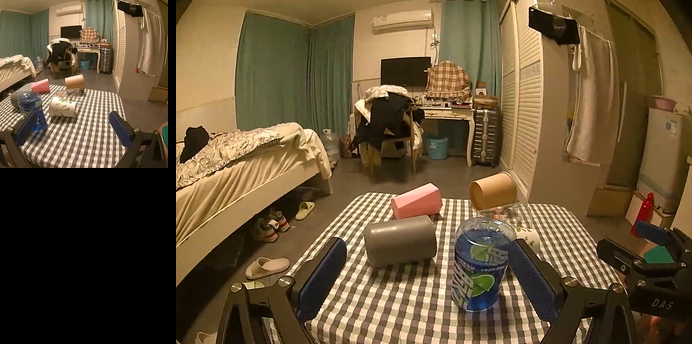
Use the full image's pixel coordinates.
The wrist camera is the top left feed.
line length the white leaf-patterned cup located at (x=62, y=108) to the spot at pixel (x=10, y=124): 20.8 cm.
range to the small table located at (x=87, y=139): 20.6 cm.
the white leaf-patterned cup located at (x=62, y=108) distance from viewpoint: 25.4 cm.
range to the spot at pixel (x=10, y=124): 19.2 cm.
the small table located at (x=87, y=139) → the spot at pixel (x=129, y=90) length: 124.2 cm.
